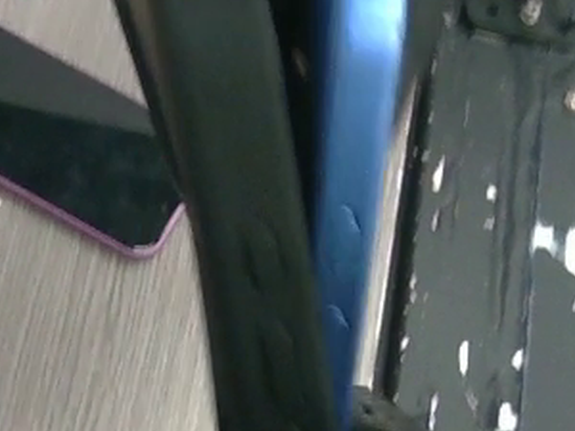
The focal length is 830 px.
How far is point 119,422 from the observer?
13.94 inches

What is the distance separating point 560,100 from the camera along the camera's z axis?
18.40 inches

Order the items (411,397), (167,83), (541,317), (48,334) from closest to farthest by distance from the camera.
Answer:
1. (167,83)
2. (48,334)
3. (411,397)
4. (541,317)

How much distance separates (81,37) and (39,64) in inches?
1.21

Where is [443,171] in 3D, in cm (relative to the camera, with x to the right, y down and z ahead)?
(7.8, -2.1, 43.8)

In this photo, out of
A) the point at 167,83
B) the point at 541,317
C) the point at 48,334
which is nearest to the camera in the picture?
the point at 167,83

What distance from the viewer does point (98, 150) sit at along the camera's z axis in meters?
0.390

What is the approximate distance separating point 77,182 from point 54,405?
0.104 m

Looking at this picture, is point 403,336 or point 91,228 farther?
point 403,336

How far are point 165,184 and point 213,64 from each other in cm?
30.8

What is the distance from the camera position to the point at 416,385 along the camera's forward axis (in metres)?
0.392

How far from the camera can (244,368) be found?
9.5 centimetres

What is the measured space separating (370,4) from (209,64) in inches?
0.75

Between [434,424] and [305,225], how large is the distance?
12.39 inches

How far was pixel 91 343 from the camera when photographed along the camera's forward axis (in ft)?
1.194

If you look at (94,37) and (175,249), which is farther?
(94,37)

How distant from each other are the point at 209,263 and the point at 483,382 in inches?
13.07

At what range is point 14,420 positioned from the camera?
1.127ft

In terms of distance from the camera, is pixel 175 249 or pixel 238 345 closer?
pixel 238 345

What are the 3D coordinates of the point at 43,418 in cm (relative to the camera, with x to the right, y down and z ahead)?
(-10.7, 8.9, 34.7)

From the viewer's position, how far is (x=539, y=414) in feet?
1.306

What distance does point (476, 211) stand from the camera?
0.433 m

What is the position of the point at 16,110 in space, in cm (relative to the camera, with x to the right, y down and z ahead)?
(-13.0, -5.0, 38.9)
